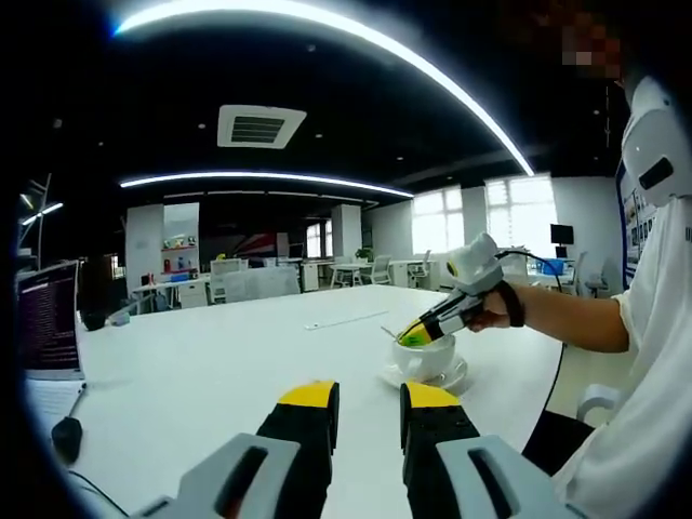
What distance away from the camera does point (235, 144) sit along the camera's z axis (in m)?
2.141

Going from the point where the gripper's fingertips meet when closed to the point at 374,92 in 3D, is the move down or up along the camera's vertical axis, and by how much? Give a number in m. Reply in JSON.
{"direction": "up", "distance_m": 2.017}

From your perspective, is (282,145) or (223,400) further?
(282,145)

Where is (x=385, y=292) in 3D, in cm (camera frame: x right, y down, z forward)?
(11.2, 6.0, 116.1)

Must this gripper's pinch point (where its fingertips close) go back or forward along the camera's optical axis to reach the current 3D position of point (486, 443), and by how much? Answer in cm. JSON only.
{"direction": "back", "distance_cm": 7.1}

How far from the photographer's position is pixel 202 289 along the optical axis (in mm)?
2505

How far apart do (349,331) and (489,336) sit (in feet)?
1.182

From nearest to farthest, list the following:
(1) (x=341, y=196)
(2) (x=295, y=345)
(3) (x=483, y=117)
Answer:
1. (2) (x=295, y=345)
2. (3) (x=483, y=117)
3. (1) (x=341, y=196)

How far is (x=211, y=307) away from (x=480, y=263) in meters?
1.057

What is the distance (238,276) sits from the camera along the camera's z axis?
1141 mm

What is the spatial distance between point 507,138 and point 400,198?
3.753m

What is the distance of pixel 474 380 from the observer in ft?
1.035

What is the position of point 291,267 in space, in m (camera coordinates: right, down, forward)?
(-0.437, -0.079, 1.336)

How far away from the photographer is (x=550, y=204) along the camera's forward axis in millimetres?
3058

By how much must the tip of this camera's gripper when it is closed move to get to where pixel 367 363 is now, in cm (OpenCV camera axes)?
(0.9, 10.6, 28.7)

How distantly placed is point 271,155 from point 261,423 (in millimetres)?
3656

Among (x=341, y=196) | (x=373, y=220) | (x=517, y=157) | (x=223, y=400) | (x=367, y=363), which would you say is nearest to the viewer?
(x=223, y=400)

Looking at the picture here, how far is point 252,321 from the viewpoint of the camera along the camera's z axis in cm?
69.1

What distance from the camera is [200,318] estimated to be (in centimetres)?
70.1

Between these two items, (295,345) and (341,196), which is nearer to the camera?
(295,345)

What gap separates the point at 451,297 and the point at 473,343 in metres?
0.194

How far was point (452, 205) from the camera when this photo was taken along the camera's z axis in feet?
16.702

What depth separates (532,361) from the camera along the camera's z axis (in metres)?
0.330

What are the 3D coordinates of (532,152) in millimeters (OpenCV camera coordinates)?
(2892, -2187, 2636)

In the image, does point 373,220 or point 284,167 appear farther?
point 373,220

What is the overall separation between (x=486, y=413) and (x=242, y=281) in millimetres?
1250

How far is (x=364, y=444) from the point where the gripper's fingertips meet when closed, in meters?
0.154
